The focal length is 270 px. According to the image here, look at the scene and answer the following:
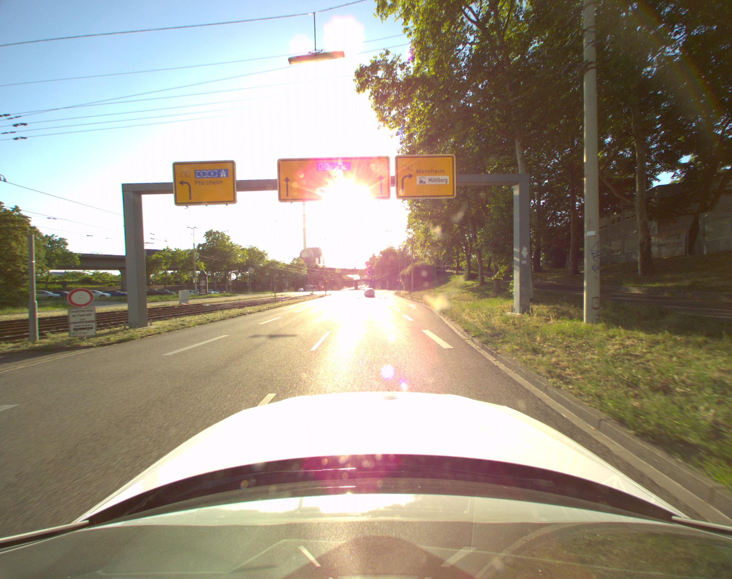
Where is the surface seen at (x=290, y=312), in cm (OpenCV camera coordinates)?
(-549, 166, 1860)

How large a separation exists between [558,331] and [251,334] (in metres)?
9.40

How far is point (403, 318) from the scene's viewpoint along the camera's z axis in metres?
13.5

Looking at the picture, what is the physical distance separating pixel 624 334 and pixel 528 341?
7.25 ft

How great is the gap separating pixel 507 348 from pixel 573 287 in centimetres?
1908

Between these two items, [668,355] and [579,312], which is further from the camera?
[579,312]

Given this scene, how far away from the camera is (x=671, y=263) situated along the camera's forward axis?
17138 millimetres

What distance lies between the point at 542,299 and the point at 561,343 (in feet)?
30.1

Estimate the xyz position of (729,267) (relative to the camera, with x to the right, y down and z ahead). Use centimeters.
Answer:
(1676, -93, 1281)

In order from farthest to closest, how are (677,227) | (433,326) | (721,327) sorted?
(677,227)
(433,326)
(721,327)

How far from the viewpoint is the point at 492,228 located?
1467 centimetres

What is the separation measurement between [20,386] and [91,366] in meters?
1.17

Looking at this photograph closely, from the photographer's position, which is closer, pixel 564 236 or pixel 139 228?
pixel 139 228

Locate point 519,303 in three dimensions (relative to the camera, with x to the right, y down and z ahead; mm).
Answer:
(6067, 625, 11178)

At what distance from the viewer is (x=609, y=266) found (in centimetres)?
2368

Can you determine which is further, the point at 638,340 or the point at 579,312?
the point at 579,312

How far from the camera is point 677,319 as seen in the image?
690cm

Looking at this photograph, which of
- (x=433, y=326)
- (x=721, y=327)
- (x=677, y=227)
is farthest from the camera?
(x=677, y=227)

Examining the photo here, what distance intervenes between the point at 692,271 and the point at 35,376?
25.4 meters

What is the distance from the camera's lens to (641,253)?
17037 mm

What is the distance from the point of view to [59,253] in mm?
65289

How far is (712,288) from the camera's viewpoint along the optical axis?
1087 cm

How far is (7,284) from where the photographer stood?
3280 centimetres
